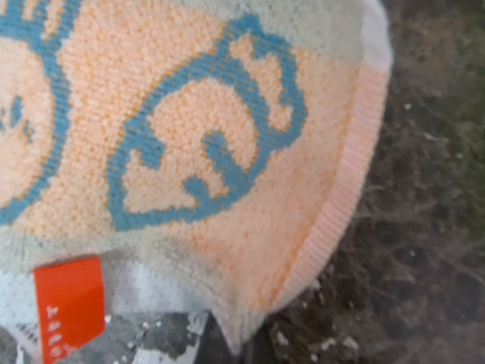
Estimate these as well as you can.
Find the depth of the orange tag. A rough figure will do. Approx. 87 mm.
